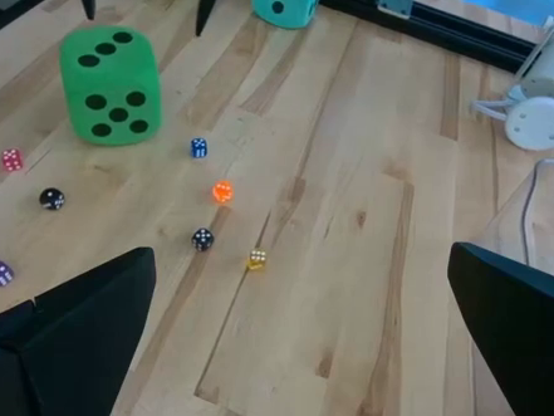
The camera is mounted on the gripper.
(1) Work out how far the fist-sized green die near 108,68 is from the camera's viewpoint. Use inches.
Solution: I'd say 13.3 in.
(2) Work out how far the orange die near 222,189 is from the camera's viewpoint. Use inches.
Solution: I'd say 14.5 in.
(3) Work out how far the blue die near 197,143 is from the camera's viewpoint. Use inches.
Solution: I'd say 15.5 in.
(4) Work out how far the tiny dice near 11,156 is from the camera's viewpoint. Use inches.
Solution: I'd say 13.7 in.
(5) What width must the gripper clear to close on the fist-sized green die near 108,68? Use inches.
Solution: Around 3.0 in, I'd say.
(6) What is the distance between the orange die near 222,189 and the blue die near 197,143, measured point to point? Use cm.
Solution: About 5.7 cm, straight-line.
